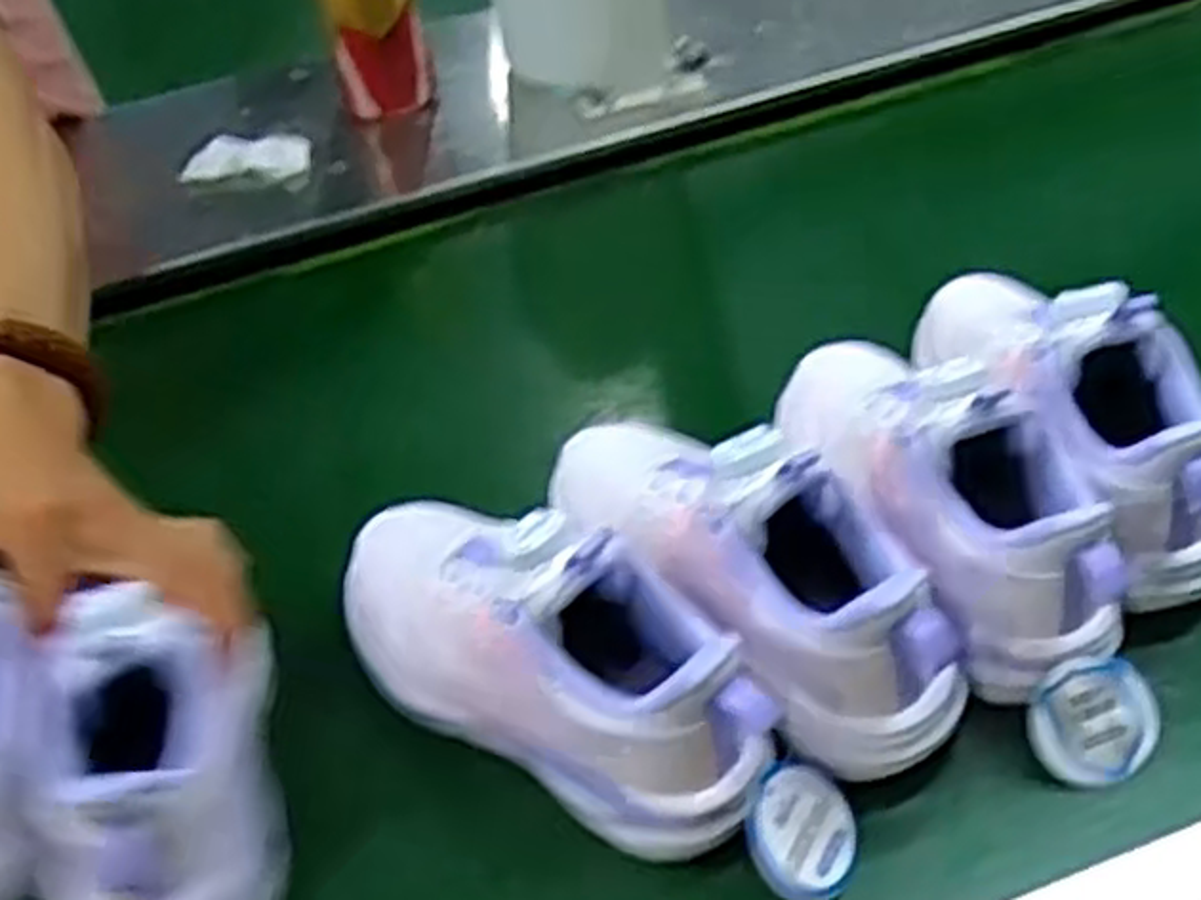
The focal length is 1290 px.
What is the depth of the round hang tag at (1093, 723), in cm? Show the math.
Edges: (1025, 723), (1161, 723)
True size parallel to the image plane ~ 5.4 cm
Size in the image = 1161 - 1025 = 136 px
Distance from the camera = focal length * true size / size in the image = 1290 * 5.4 / 136 = 51.2 cm
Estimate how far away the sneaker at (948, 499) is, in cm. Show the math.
Edges: (846, 339), (1085, 656)
True size parallel to the image plane ~ 17.5 cm
Size in the image = sqrt((1085 - 846)**2 + (656 - 339)**2) = 397 px
Distance from the camera = focal length * true size / size in the image = 1290 * 17.5 / 397 = 56.9 cm
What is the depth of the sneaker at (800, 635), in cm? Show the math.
Edges: (603, 423), (931, 756)
True size parallel to the image plane ~ 19.8 cm
Size in the image = sqrt((931 - 603)**2 + (756 - 423)**2) = 467 px
Distance from the camera = focal length * true size / size in the image = 1290 * 19.8 / 467 = 54.7 cm
